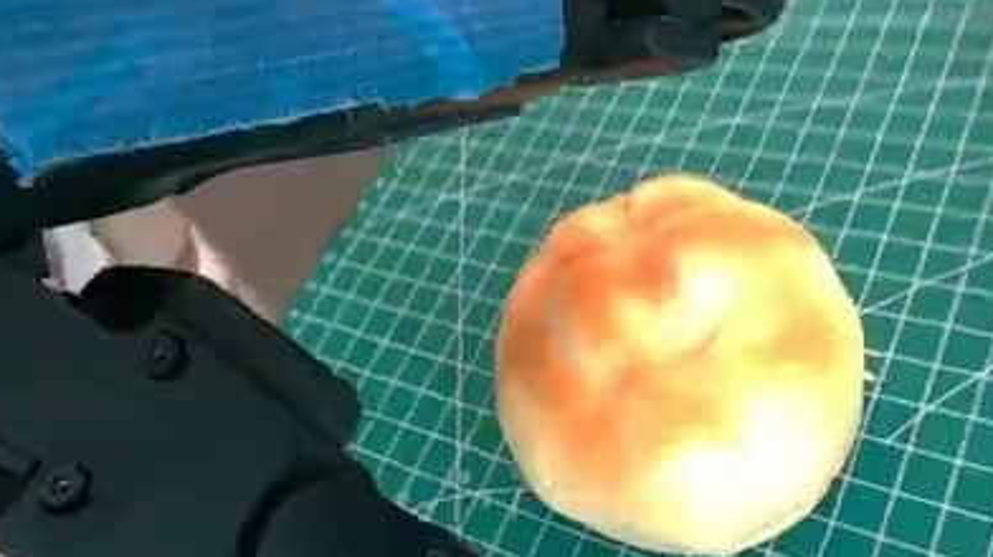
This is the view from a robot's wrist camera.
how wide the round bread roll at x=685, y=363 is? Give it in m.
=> 0.075 m
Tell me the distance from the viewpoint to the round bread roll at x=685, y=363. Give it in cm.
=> 18.0 cm
